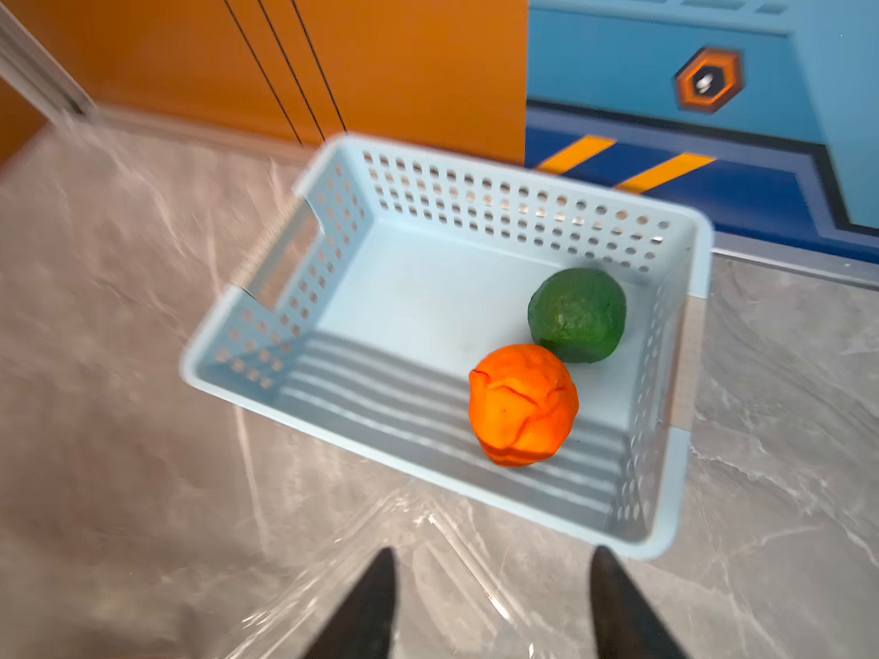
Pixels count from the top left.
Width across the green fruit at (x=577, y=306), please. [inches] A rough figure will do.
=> Approximately 3 inches.
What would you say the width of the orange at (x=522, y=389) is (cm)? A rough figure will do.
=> I'd put it at 7 centimeters.
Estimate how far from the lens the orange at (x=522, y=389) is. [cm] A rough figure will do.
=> 24 centimeters or so.
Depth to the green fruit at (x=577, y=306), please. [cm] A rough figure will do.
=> 27 centimeters.
